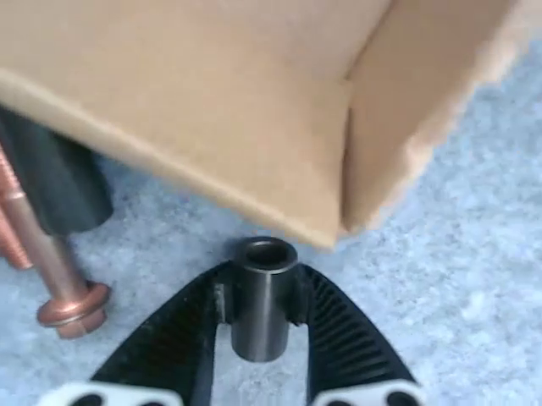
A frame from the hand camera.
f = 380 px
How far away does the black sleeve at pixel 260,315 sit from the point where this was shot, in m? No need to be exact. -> 0.11 meters.
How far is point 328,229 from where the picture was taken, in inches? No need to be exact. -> Maybe 2 inches.
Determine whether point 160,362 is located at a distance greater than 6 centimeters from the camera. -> yes
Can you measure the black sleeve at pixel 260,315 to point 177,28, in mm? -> I'd say 74 millimeters.
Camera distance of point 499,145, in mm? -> Looks like 99 millimeters.
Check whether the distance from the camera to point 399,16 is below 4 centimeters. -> no
